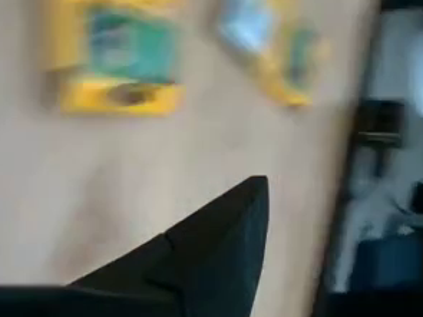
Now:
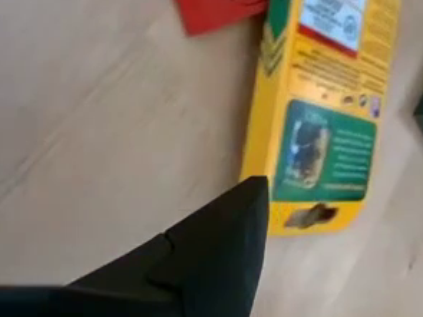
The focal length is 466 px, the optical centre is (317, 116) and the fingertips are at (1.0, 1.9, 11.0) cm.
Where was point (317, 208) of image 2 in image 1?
[132, 91]
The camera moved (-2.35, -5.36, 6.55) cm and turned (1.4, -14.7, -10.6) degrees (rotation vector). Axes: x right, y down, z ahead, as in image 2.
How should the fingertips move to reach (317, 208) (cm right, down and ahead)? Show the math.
Same point in image 1: (132, 91)
Lens distortion: small
Corrected for the turn = (132, 91) rotated by (-1.4, 14.7, 10.6) degrees = (266, 83)
Disparity in y = 83 - 208 = -125 px
Pixels from centre = 83 - 116 = -33 px
Depth = (focal length * move down - pixels from centre * move ahead) / disparity = (466 * (-5.36) - (-33) * 6.55) / (-125) = (-2497.76 - (-216.15)) / (-125) = -2281.61 / (-125) = 18.3 cm
Right of the camera = (x - centre x) * depth / focal length = (317 - 317) * 18.3 / 466 = 0.0 cm
Down from the camera = (y - centre y) * depth / focal length = (208 - 116) * 18.3 / 466 = 3.6 cm
Offset = (right, down, depth) - fingertips = (0.0, 3.6, 18.3) - (1.0, 1.9, 11.0) = (-1.0, 1.7, 7.3) cm
Between the fingers? no
